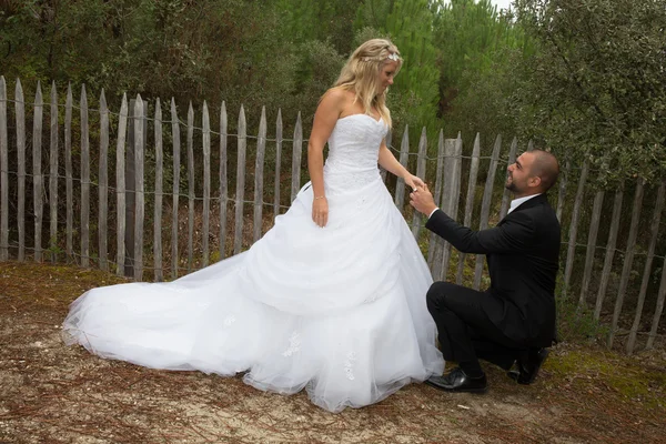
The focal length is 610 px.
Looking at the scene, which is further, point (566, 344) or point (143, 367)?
point (566, 344)

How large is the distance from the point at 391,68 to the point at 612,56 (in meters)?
1.61

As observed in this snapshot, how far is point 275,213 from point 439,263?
1503 millimetres

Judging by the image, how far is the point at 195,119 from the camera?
8.61m

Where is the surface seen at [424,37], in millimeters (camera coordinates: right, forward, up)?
(1422, 9477, 2870)

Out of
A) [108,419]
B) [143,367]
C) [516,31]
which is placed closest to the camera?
[108,419]

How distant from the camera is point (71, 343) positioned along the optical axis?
4.21m

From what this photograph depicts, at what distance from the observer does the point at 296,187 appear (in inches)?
215

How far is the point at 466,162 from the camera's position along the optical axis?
34.7 ft

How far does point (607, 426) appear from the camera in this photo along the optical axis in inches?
155

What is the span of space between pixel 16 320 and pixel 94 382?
1.33m

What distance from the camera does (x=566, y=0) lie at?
175 inches

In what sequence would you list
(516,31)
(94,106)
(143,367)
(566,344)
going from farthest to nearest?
(516,31)
(94,106)
(566,344)
(143,367)

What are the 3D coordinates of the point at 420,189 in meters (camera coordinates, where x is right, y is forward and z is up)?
(0.59, 4.11, 0.22)

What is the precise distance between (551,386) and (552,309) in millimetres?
831

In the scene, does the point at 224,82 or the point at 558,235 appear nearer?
the point at 558,235

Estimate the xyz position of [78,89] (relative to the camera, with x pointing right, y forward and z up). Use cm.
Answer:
(-317, 759, 165)

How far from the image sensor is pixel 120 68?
7.57m

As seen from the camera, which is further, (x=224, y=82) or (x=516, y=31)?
(x=516, y=31)

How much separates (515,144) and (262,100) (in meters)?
4.83

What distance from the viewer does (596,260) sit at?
19.2 ft

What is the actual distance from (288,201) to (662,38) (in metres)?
6.65

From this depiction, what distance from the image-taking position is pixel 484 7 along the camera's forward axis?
1087 cm
